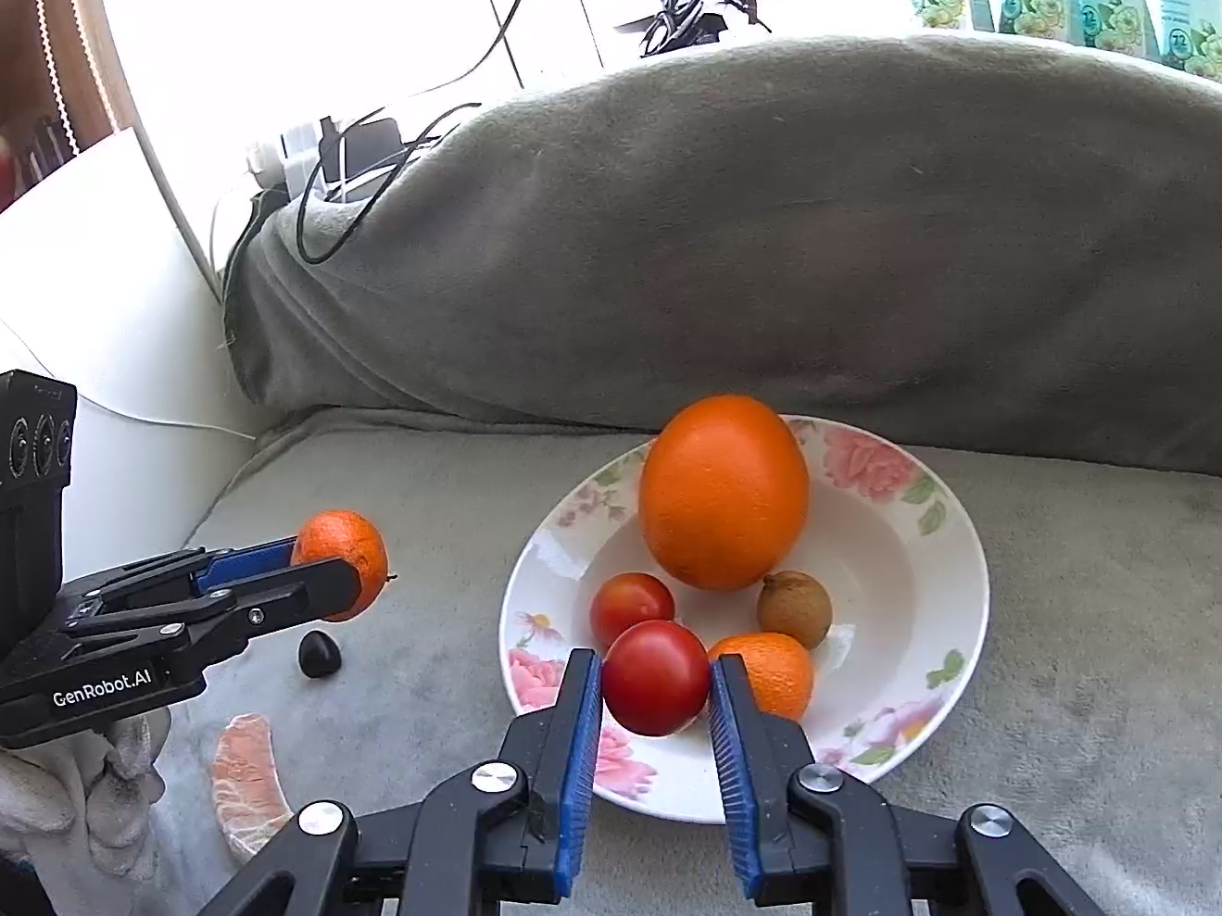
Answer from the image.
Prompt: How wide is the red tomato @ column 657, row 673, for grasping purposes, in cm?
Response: The red tomato @ column 657, row 673 has a width of 2.2 cm.

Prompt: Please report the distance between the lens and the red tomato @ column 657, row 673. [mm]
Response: The range from the camera to the red tomato @ column 657, row 673 is 109 mm.

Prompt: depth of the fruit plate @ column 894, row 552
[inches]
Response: The distance between the lens and the fruit plate @ column 894, row 552 is 8.1 in.

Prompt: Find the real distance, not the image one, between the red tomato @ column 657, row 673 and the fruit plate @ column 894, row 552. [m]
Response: The red tomato @ column 657, row 673 and the fruit plate @ column 894, row 552 are 0.135 m apart.

